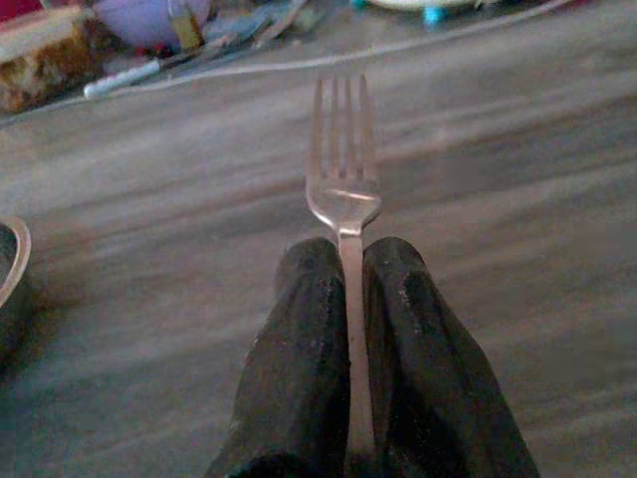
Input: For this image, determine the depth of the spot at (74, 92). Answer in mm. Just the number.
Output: 425
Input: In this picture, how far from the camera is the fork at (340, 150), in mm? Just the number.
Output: 145
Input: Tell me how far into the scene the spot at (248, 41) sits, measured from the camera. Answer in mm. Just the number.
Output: 392
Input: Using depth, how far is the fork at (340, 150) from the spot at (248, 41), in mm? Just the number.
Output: 304
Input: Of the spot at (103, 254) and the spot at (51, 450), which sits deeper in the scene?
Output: spot at (103, 254)
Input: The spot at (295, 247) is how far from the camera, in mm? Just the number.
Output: 95
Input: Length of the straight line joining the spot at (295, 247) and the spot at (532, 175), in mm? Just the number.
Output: 110
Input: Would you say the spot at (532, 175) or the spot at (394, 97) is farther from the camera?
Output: spot at (394, 97)
